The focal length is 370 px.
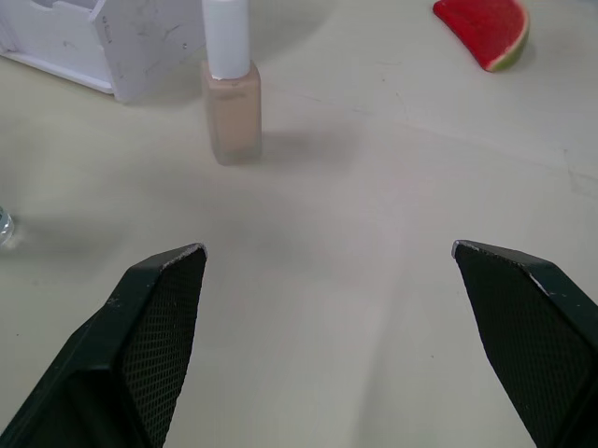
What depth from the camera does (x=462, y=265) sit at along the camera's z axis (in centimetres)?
10.0

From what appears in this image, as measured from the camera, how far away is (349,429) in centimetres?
15.8

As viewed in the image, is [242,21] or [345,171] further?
[345,171]

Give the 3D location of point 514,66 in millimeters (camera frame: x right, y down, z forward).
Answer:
(211, -150, 362)

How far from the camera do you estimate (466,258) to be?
9.8 cm

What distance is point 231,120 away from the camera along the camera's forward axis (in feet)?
0.755

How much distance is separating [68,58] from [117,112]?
0.058 m

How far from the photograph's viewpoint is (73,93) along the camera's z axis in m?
0.291

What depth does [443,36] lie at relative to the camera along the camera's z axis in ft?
1.284

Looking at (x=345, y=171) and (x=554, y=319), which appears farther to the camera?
(x=345, y=171)

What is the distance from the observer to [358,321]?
18.8 centimetres

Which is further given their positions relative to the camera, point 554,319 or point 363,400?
point 363,400

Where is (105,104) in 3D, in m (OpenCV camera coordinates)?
(-0.151, -0.089, 0.285)

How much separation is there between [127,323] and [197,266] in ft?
0.120

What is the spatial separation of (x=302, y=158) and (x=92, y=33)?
0.538 feet

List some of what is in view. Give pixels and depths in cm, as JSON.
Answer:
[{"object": "tall squarish beige-liquid bottle", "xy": [233, 98], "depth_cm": 21.9}]

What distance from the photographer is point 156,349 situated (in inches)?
2.63

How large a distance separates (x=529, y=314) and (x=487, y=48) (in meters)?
0.366
